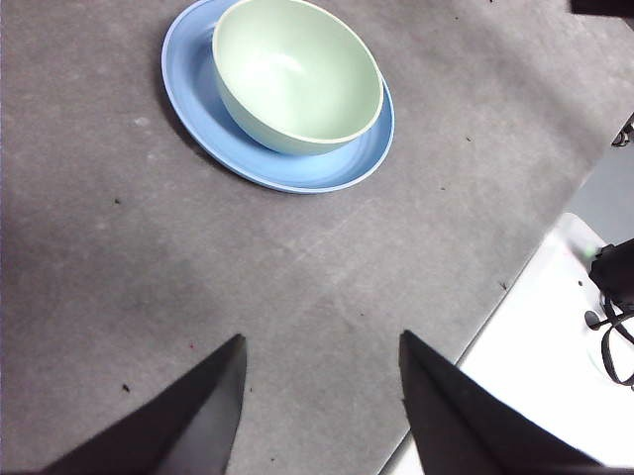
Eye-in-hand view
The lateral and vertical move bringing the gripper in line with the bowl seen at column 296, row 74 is 3 cm left and 7 cm up.
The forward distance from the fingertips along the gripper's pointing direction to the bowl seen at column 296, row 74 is 33 cm.
